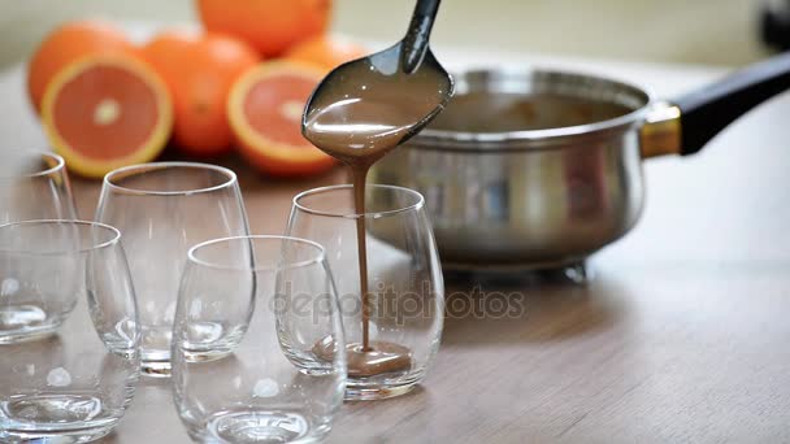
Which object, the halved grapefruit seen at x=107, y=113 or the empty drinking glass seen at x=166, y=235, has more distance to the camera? The halved grapefruit is further.
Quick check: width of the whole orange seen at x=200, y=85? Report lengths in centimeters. It measures about 8.3 centimeters.
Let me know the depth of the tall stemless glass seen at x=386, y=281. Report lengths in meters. Maybe 0.792 meters.
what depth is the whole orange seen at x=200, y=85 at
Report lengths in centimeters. About 116.3 centimeters.
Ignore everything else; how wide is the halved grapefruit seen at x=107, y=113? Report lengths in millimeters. Somewhere near 88 millimeters.
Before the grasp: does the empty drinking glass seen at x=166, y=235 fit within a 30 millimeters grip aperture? no
